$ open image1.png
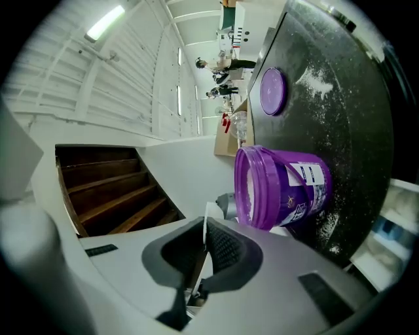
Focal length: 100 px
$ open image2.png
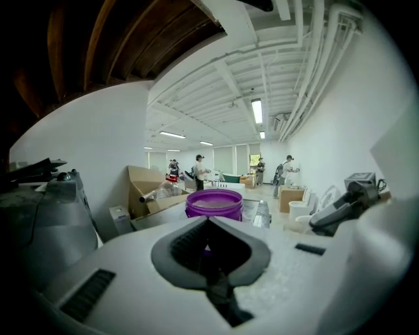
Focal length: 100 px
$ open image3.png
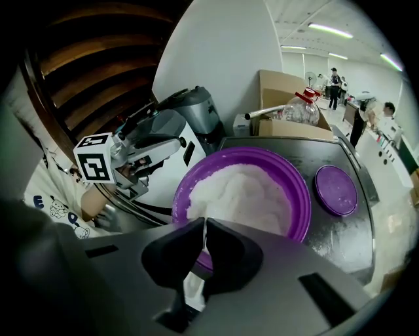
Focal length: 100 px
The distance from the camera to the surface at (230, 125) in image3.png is 1.3 m.
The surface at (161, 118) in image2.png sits 2.7 m from the camera.
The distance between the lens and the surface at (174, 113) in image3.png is 0.4 m.
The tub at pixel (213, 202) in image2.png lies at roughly 0.3 m from the camera.
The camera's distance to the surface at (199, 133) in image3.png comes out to 0.9 m.
